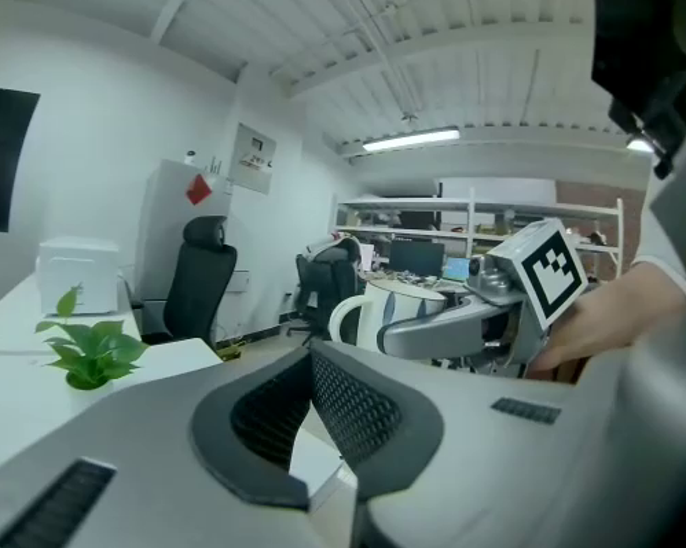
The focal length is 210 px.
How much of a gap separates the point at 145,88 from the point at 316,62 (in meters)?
1.590

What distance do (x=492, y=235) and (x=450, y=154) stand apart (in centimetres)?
156.5

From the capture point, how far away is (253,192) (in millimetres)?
1710

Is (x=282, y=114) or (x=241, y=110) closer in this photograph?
(x=241, y=110)

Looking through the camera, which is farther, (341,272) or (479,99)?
(479,99)

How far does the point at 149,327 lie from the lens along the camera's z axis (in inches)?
34.79

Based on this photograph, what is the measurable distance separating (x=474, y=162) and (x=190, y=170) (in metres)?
3.621

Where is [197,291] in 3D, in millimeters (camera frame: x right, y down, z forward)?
(-679, 105, 836)

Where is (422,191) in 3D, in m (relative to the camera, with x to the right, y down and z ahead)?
(1.692, -1.653, 4.009)

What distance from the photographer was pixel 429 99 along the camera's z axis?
1805 mm

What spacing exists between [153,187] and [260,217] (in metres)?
1.089

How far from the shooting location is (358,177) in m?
3.681

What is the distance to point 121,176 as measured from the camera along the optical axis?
2.822ft

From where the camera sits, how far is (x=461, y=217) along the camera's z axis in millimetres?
5255

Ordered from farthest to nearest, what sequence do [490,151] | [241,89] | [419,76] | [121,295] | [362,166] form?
[362,166] > [490,151] > [419,76] > [241,89] > [121,295]

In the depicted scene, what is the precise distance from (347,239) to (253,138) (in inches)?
54.10

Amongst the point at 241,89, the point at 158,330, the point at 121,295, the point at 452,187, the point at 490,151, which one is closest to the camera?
the point at 121,295

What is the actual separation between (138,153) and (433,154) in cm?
379.7

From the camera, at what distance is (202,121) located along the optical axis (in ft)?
4.115

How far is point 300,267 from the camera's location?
6.908 feet

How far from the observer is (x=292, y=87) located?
1.692 meters

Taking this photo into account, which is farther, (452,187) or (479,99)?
(452,187)

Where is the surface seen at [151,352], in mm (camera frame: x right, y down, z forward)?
(-534, 252, 440)
